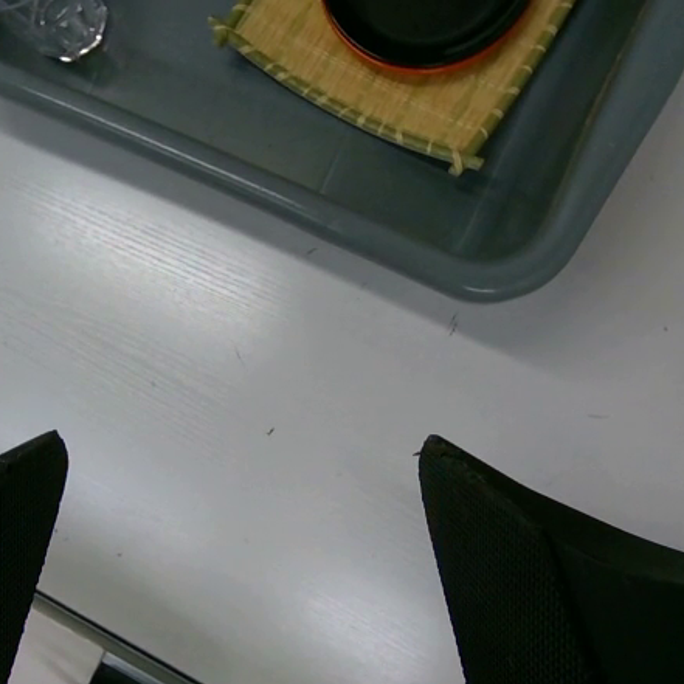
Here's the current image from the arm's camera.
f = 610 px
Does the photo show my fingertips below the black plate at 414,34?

yes

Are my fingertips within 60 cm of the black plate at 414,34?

yes

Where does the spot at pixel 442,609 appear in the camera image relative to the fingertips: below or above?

below

